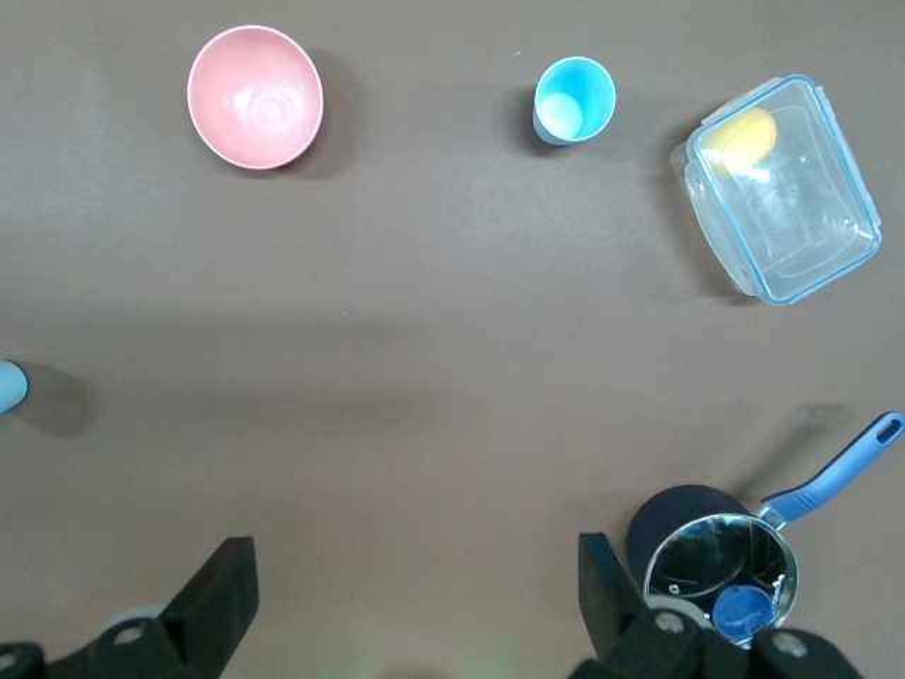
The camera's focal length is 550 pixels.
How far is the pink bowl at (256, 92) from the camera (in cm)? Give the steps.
Actual size: about 13.4 cm
Edge pixels: (208, 144), (302, 50)
Size in the image = sqrt((302 - 208)^2 + (144 - 50)^2) = 133 px
Depth = focal length * actual size / size in the image = 550 * 13.4 / 133 = 55.4 cm
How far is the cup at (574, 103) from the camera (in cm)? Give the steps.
Actual size: about 8.3 cm
Edge pixels: (574, 57), (574, 142)
Size in the image = 142 - 57 = 85 px
Depth = focal length * actual size / size in the image = 550 * 8.3 / 85 = 53.7 cm
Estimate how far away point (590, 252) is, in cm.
61.3
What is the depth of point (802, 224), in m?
0.56
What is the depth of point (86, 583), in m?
0.68
